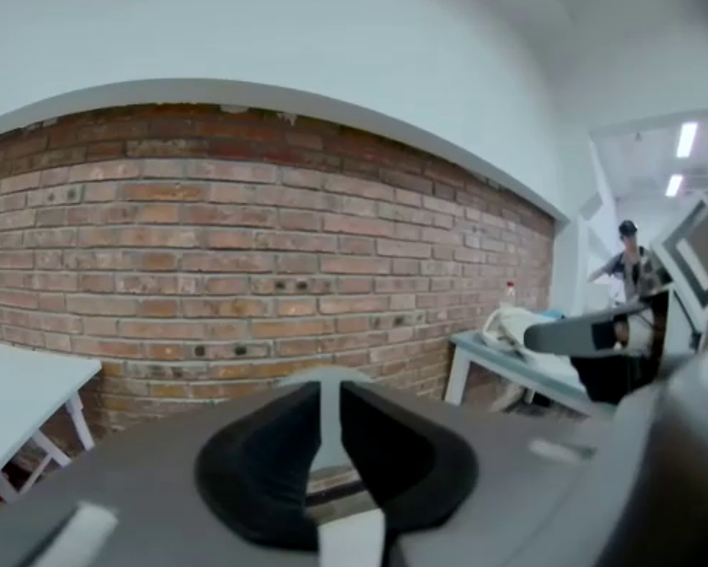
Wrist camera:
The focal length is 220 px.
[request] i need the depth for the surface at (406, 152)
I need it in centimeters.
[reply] About 68.3 centimeters.
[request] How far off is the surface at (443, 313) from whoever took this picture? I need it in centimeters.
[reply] Estimated at 84.8 centimeters.
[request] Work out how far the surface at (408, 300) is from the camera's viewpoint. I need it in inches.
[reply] About 29.8 inches from the camera.
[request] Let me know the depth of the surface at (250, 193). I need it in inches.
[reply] That's 19.3 inches.
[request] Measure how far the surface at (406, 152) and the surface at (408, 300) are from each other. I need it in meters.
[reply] It's about 0.510 meters.
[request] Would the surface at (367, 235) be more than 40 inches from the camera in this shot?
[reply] no
